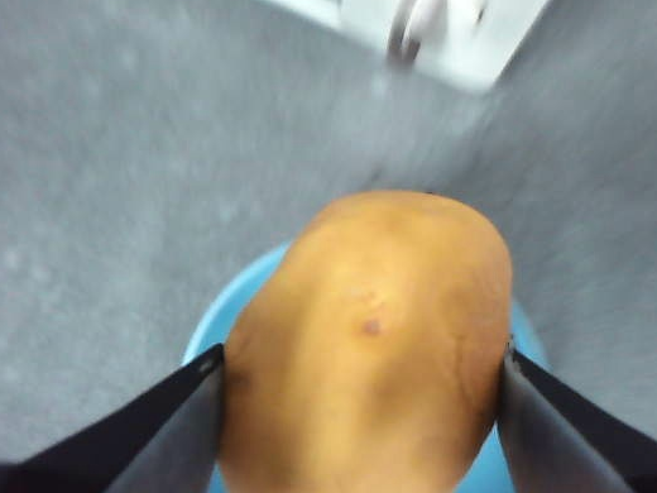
What's the camera's distance to the point at column 178, row 266?
=> around 245 mm
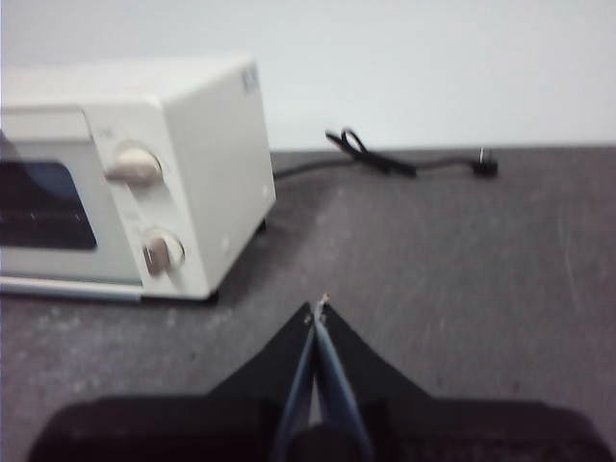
What's the camera's distance to the point at column 544, row 87?
=> around 682 mm
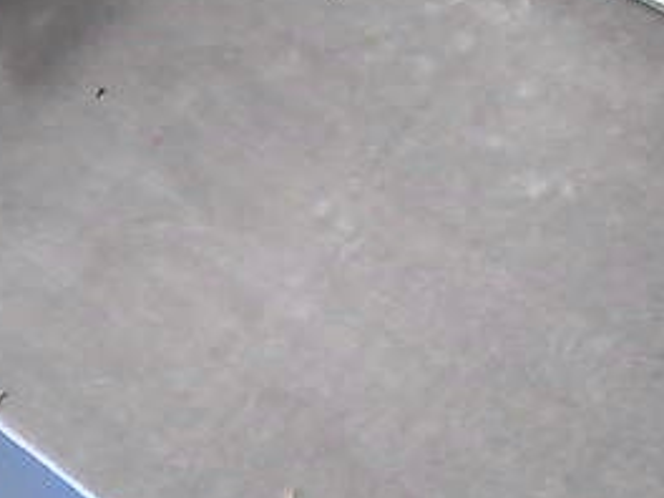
What's the camera's distance to the point at column 579, row 383?
=> around 448 mm
